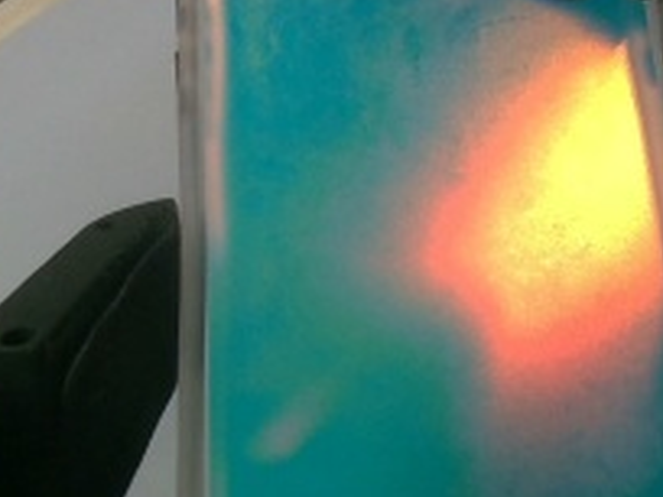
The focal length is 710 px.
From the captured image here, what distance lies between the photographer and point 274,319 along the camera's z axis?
0.084 metres

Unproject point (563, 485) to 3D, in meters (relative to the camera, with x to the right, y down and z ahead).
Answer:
(0.026, 0.026, 0.079)

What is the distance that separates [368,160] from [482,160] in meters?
0.014

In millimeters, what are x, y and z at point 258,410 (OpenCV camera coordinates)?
(-8, 18, 82)

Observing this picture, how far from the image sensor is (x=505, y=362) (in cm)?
8.2

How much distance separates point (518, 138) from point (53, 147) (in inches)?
9.86

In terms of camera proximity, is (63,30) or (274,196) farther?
(63,30)

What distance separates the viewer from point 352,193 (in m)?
0.087

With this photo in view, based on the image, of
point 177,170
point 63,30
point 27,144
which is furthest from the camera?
point 63,30

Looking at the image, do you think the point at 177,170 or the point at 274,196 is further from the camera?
the point at 177,170

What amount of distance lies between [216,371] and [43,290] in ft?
0.068

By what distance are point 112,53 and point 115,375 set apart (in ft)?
0.922

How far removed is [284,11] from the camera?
93 millimetres

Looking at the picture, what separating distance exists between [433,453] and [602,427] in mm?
19

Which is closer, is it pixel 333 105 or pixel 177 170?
pixel 333 105

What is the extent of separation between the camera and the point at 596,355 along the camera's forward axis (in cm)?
8.1

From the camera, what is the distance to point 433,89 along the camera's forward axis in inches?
3.51

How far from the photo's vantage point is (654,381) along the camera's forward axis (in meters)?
0.080

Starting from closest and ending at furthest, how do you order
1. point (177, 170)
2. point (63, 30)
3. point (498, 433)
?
1. point (498, 433)
2. point (177, 170)
3. point (63, 30)

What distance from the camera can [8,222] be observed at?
0.902ft

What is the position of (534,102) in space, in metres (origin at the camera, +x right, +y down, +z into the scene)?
(0.026, -0.019, 0.088)

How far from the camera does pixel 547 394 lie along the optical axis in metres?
0.081

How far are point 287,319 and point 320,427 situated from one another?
13 mm
